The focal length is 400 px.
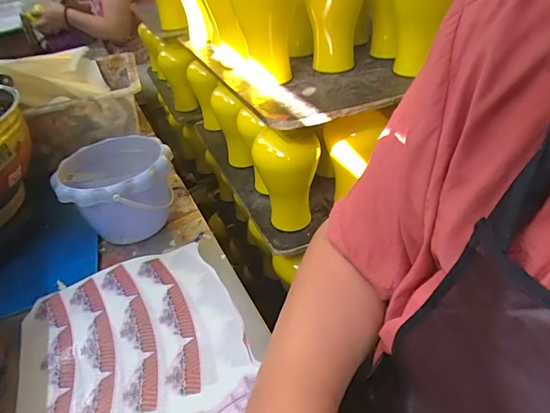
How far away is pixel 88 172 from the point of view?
0.601 meters

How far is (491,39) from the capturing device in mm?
193

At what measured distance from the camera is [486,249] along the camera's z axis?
0.679 feet

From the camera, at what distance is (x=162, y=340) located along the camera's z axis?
0.448 metres

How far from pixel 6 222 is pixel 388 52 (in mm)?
650

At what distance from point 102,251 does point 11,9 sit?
2.285 m

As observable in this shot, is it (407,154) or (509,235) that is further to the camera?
(407,154)

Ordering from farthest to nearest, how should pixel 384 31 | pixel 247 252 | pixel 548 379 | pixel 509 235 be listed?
pixel 247 252 → pixel 384 31 → pixel 509 235 → pixel 548 379

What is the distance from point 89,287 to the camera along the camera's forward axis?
20.16 inches

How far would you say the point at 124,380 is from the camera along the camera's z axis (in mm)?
409

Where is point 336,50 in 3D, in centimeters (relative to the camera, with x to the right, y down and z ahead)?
(10.5, -26.6, 67.9)

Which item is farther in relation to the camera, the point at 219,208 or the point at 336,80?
the point at 219,208

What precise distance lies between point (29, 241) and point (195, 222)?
0.241 meters

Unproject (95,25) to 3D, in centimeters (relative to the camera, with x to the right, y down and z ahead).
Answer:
(-92.0, -93.0, 204.1)

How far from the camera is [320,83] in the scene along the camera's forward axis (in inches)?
25.36

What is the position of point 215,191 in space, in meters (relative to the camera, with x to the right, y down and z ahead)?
(-0.211, -0.054, 1.413)

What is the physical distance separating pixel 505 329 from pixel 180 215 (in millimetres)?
531

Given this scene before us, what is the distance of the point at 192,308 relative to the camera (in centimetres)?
47.7

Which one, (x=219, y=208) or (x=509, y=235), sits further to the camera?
(x=219, y=208)

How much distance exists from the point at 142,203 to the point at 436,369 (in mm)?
412

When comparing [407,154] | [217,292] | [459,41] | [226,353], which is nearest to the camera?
[459,41]

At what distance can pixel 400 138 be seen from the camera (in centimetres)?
27.1

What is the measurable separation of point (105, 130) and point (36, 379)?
506mm
